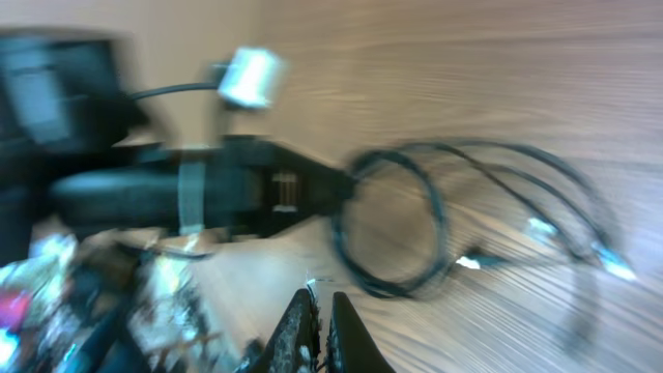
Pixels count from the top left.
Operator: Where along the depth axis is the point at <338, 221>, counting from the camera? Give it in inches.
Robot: Roughly 21.5 inches.
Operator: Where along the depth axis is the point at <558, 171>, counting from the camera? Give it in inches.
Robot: Roughly 13.2 inches.
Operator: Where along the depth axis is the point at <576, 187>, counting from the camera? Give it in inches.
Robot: Roughly 12.7 inches.
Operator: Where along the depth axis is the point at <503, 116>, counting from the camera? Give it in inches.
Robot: Roughly 15.3 inches.
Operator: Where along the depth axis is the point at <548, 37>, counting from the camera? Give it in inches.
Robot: Roughly 14.6 inches.
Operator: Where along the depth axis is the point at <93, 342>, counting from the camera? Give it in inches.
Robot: Roughly 69.1 inches.
